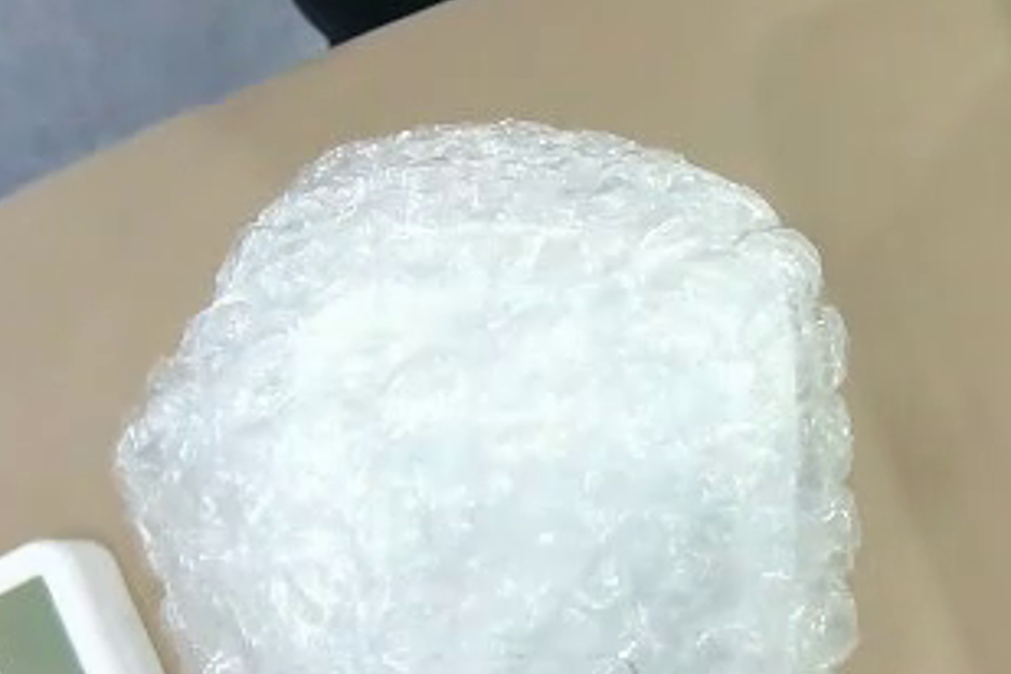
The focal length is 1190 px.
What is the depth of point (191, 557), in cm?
10.5
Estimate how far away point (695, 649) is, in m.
0.101
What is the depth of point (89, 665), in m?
0.467
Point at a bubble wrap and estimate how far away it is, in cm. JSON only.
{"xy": [485, 462], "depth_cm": 9.7}
